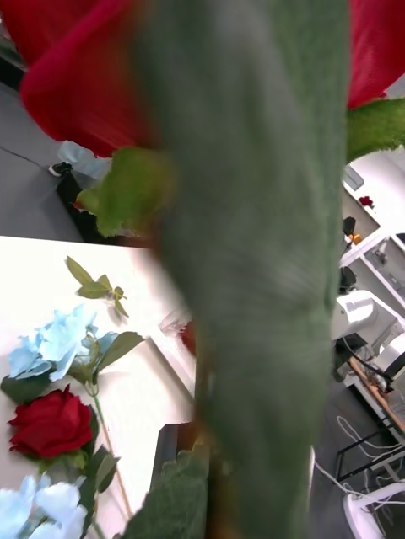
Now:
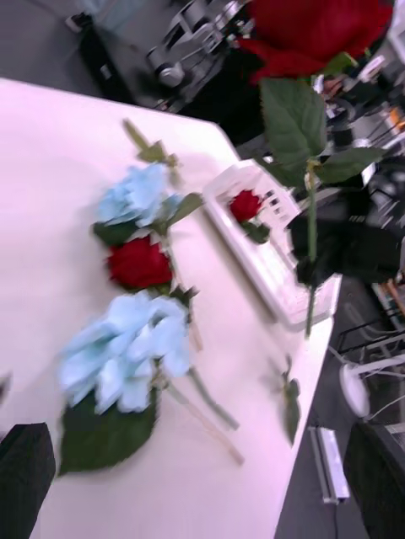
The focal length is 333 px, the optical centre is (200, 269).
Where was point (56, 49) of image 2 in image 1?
[34, 191]
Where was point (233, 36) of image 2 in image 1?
hidden
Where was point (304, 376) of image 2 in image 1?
out of view
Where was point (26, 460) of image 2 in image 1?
on the gripper
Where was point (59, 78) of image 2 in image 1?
[34, 214]
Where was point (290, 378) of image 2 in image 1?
out of view
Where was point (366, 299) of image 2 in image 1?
[358, 409]
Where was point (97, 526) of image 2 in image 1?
out of view
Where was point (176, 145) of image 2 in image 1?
[125, 276]
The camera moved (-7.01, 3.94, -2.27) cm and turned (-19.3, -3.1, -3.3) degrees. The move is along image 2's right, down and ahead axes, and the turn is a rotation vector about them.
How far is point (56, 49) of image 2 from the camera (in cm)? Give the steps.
Same point in image 1: (34, 191)
Lens distortion: too large to triangulate
Estimated depth ~ 191.9 cm
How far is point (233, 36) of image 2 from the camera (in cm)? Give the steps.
Same point in image 1: hidden, so can't triangulate
Estimated depth ~ 192.2 cm
